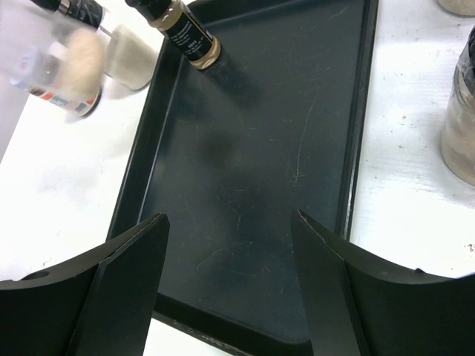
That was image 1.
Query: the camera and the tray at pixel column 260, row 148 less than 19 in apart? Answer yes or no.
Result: Yes.
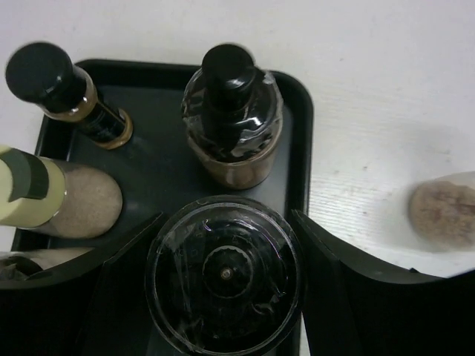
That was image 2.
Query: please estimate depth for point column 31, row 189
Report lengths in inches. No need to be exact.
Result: Around 6 in.
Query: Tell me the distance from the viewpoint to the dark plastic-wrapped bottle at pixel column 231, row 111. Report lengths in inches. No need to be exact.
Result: Around 6 in.
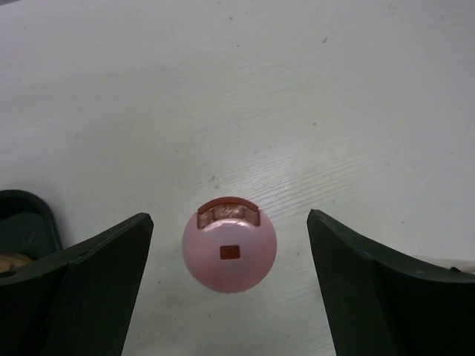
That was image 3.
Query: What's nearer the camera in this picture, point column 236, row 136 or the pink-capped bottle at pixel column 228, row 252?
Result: The pink-capped bottle at pixel column 228, row 252.
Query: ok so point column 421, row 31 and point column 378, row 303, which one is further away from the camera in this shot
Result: Point column 421, row 31.
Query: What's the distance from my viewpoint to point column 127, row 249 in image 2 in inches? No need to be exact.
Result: Around 4 in.
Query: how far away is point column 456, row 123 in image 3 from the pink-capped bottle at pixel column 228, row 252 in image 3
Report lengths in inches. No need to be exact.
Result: Around 10 in.
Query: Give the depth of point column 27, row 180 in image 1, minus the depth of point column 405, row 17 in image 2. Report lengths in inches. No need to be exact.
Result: 8 in.
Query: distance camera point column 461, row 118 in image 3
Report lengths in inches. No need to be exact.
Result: Around 11 in.
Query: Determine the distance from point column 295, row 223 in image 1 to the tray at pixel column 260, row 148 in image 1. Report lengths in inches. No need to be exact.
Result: Around 6 in.
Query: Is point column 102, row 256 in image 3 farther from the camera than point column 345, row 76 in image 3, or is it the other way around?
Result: Point column 345, row 76 in image 3.
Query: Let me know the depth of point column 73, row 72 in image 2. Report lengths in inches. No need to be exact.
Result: Around 7 in.
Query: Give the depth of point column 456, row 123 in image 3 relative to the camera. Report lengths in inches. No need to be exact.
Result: Around 11 in.
